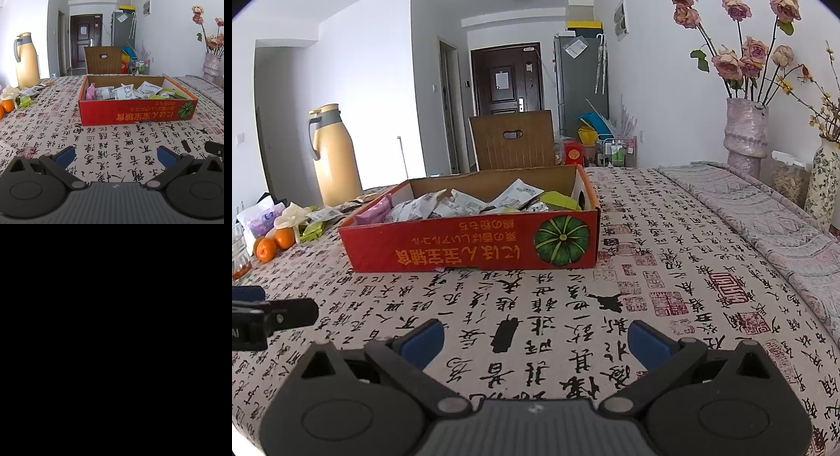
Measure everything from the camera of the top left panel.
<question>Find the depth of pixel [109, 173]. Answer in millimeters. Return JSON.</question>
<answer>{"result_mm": 198}</answer>
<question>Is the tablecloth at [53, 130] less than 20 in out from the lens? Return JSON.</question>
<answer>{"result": true}</answer>
